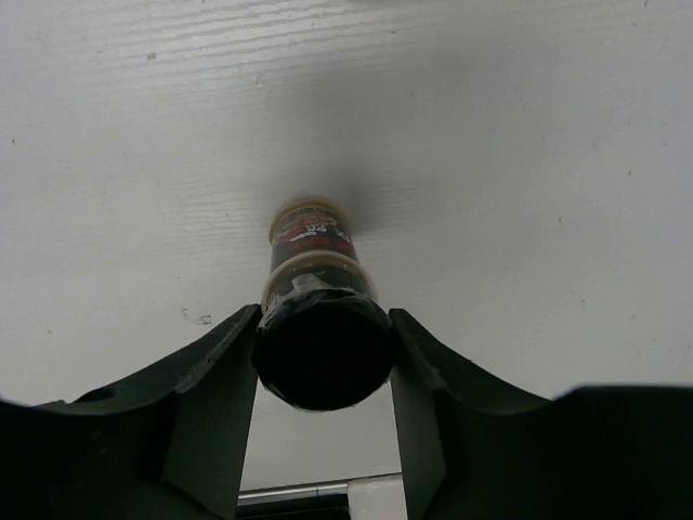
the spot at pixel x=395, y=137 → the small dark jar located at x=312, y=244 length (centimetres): 7.5
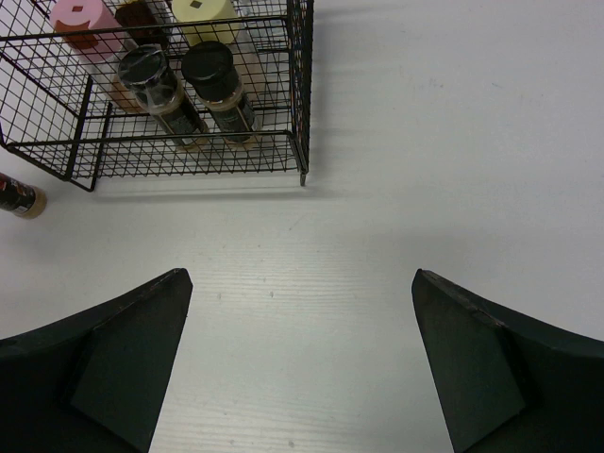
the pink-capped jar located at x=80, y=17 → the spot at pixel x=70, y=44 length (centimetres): 2.4
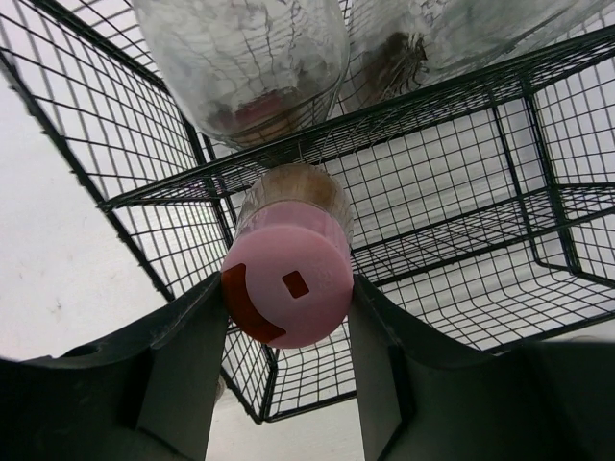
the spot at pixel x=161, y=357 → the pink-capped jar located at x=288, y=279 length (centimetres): 6.9
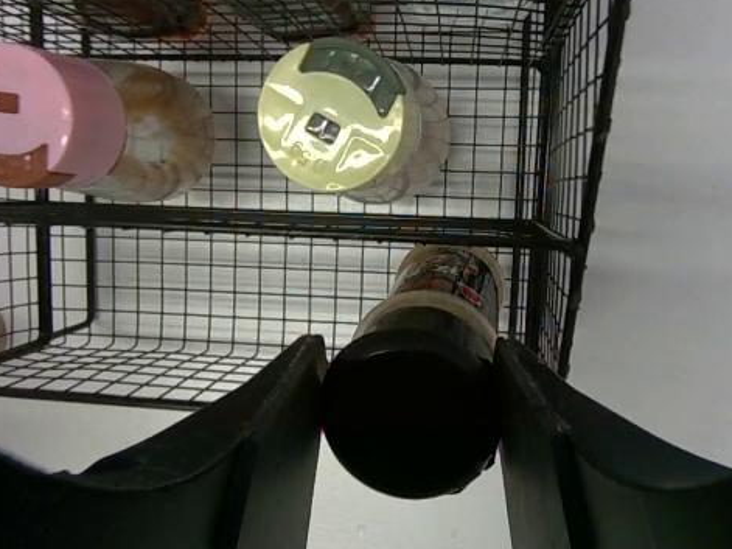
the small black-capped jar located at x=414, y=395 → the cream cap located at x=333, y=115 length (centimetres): 9.5
